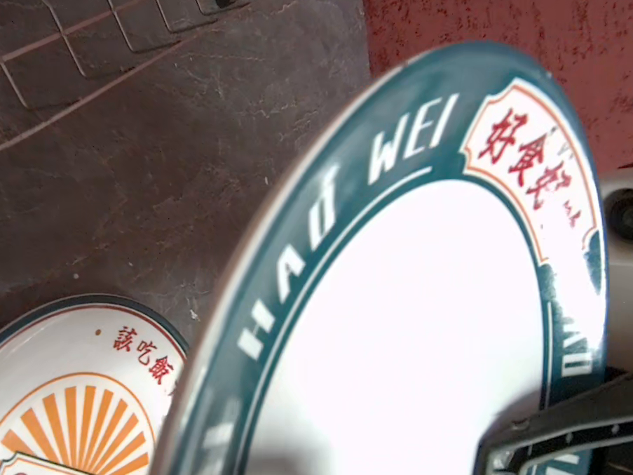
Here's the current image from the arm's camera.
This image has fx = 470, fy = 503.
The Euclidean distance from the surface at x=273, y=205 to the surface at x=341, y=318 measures 4 cm.
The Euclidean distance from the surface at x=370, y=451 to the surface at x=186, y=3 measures 32 cm.
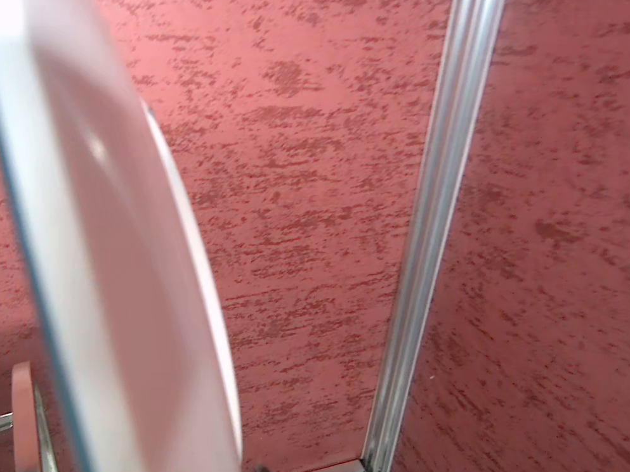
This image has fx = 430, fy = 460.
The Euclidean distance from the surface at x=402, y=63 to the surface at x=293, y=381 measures 40 cm.
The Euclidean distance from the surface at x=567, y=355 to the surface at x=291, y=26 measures 39 cm.
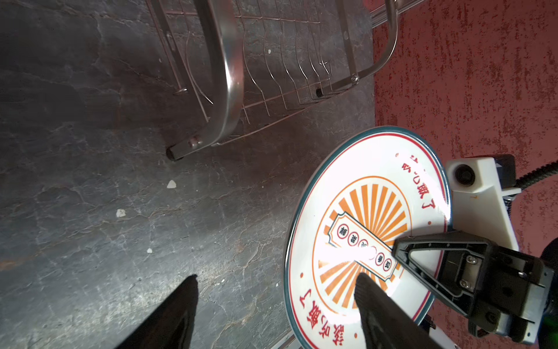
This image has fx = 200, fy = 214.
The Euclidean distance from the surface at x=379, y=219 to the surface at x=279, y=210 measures 17 cm.
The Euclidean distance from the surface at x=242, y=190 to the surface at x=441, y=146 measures 61 cm.
